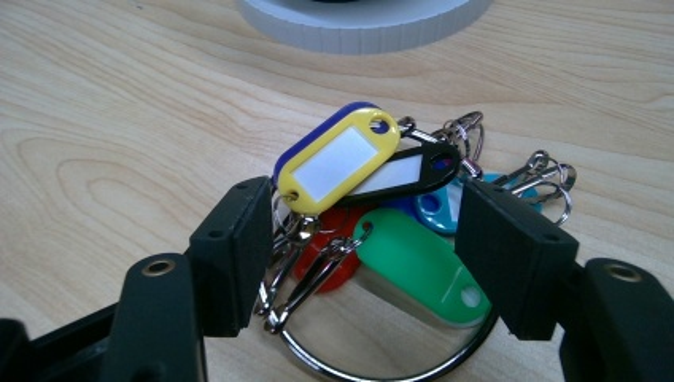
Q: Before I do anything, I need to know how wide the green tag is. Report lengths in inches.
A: Just about 0.8 inches.
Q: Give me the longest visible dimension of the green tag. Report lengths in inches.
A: It comes to about 1.9 inches.
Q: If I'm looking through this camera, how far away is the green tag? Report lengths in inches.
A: Approximately 4.4 inches.
